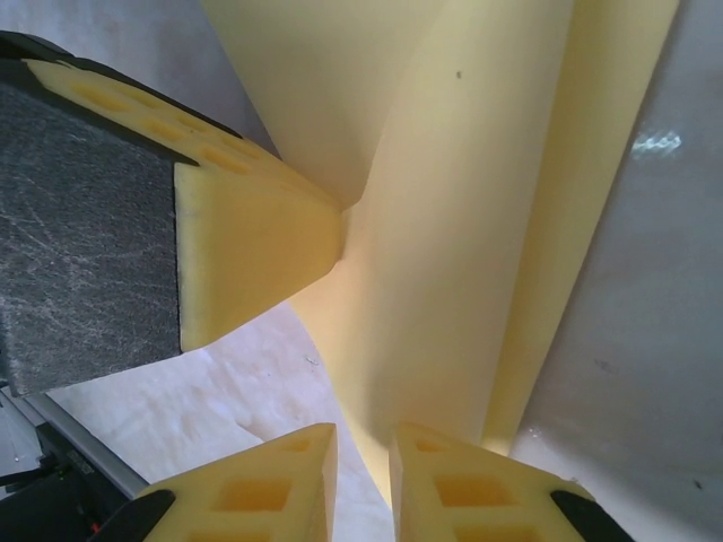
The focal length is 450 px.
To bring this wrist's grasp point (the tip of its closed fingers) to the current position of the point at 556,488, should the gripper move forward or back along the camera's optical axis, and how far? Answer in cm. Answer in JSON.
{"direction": "back", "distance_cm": 3.0}

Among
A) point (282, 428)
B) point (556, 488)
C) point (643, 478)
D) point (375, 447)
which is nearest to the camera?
point (556, 488)

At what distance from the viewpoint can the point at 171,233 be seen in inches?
2.75

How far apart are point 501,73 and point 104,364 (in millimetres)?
87

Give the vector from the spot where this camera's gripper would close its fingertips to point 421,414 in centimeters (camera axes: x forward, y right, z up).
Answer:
(2.1, 1.5, -0.1)

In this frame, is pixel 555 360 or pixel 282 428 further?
pixel 282 428

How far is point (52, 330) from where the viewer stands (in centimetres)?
6.9

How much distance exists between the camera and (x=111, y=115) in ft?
0.236

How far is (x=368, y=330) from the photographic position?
117 millimetres

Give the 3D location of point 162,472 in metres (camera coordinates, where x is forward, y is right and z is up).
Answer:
(0.250, -0.113, -0.112)

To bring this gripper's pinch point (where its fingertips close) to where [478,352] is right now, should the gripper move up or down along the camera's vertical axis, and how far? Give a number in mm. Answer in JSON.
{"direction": "up", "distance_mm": 18}

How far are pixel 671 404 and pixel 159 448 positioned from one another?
245mm

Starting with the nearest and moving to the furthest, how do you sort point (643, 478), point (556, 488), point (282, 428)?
point (556, 488)
point (643, 478)
point (282, 428)

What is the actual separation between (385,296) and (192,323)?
0.050m

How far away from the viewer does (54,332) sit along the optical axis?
69 mm

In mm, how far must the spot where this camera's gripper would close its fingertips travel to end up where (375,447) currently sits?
38

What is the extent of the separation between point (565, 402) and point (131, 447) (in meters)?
0.272

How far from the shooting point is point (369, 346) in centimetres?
11.8

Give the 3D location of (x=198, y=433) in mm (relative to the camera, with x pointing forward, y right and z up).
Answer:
(207, -77, -74)

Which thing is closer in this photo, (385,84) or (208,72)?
(385,84)

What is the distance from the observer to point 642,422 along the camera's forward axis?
0.083 meters

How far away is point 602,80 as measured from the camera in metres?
0.074

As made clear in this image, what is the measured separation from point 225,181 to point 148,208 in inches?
0.51

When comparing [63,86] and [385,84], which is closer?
[63,86]

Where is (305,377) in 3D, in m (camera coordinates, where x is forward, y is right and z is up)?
(0.145, -0.018, -0.033)

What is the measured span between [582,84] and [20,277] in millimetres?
95

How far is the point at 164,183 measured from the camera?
0.068 meters
